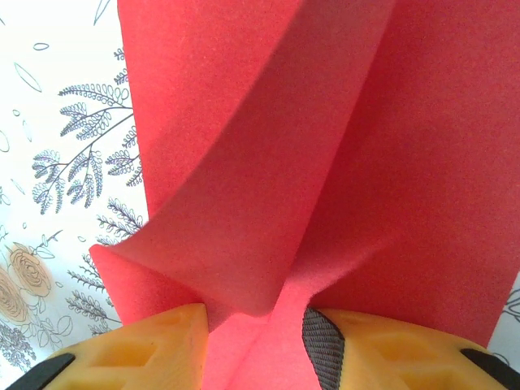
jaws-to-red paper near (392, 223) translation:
1.1 in to the right; 1.4 in up; 0.3 in back
